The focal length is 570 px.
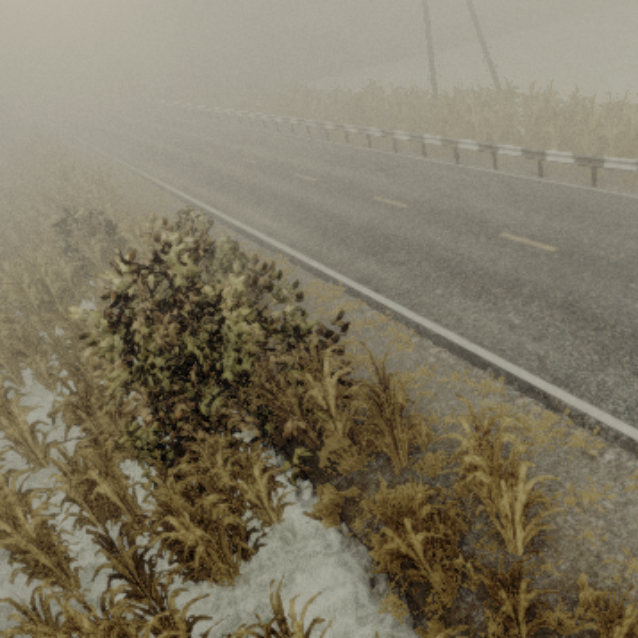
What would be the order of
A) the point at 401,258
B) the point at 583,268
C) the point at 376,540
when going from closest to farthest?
the point at 376,540 → the point at 583,268 → the point at 401,258

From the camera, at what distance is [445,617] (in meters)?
5.96

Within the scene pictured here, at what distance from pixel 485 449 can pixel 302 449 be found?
3.06 meters

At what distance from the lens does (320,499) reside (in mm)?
7996

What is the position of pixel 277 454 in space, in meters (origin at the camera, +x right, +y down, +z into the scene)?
(-0.60, 2.10, 8.68)

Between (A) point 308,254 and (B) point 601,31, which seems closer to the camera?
(A) point 308,254

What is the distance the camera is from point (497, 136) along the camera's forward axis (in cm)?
2191

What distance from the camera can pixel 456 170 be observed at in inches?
771

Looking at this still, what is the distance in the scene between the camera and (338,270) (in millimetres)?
14708

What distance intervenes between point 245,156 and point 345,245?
14814 mm

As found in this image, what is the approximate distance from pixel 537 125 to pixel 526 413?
1548cm

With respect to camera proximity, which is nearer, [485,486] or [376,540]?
[485,486]

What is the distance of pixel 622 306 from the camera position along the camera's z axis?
9.77 metres

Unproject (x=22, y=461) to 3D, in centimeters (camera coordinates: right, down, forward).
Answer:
(-564, 285, 1166)

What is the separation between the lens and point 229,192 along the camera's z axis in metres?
24.1

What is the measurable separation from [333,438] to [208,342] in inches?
87.3

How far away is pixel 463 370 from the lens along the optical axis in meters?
9.78

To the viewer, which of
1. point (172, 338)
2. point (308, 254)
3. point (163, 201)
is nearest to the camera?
point (172, 338)

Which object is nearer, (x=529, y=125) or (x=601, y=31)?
(x=529, y=125)

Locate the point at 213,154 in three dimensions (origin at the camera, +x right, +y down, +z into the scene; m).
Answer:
(-5.01, -7.96, 31.31)

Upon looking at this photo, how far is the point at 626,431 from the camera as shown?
23.9ft

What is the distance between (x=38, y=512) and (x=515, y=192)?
45.9 feet
